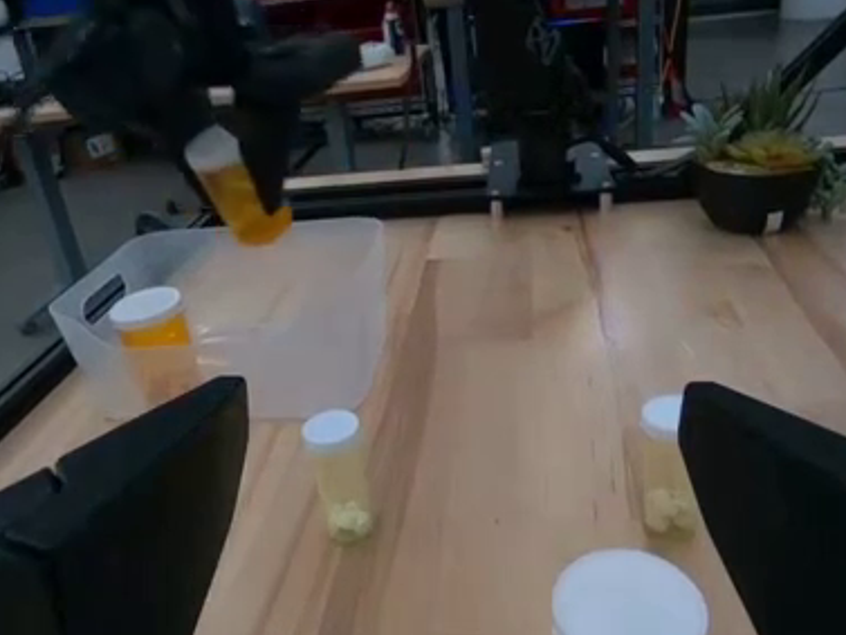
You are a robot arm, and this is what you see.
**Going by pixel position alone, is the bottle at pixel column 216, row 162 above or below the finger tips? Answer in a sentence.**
The bottle at pixel column 216, row 162 appears above the finger tips in the photo.

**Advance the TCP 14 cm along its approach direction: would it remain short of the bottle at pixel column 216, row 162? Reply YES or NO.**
YES

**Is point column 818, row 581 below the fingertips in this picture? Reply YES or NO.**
YES.

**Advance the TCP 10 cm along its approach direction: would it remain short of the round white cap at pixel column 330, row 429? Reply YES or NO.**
YES

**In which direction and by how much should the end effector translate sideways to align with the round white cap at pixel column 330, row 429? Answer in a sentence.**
The arm's lateral step to align the jaws with the round white cap at pixel column 330, row 429 is 4.8 cm left.

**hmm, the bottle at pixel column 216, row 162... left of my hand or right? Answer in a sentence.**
Relative to my fingers, the bottle at pixel column 216, row 162 is on my left.

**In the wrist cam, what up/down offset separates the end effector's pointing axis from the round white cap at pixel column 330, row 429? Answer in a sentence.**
To bring the jaws onto the round white cap at pixel column 330, row 429 vertically in the wrist view, the gripper should travel 11.4 cm down.

